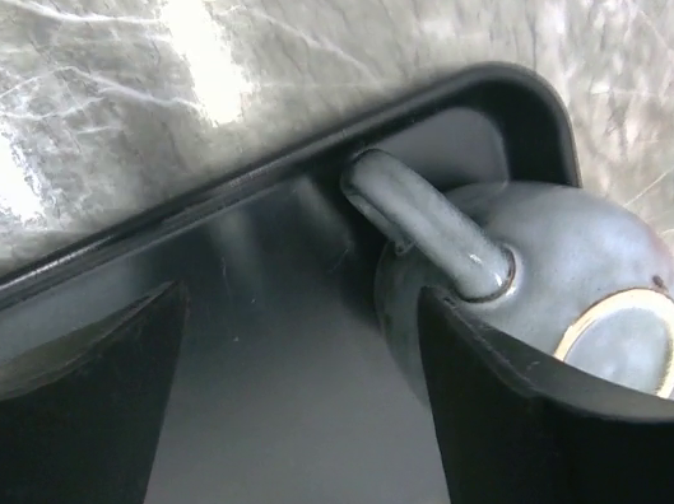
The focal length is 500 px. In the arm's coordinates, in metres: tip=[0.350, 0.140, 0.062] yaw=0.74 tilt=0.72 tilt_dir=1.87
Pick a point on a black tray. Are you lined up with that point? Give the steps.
Black tray: at (298, 434)
Where the gripper would land, going straight down: (262, 253)
Gap right in the picture ≈ 0.015 m
Gap up in the picture ≈ -0.087 m
Picture right, in the arm's axes = (cos(yaw), sin(yaw)) = (cos(0.74), sin(0.74)) = (0.738, 0.674)
Picture up, in the arm's axes = (-sin(yaw), cos(yaw)) = (-0.674, 0.738)
Move = gap right · picture right + gap up · picture up = 0.015 · (0.738, 0.674) + (-0.087) · (-0.674, 0.738) = (0.070, -0.054) m
New position = tip + move = (0.350, 0.140) + (0.070, -0.054) = (0.420, 0.086) m
Distance to move = √(0.070² + (-0.054)²) = 0.088 m
Lined up (within 0.02 m)? 0.088 ≥ 0.02, so no
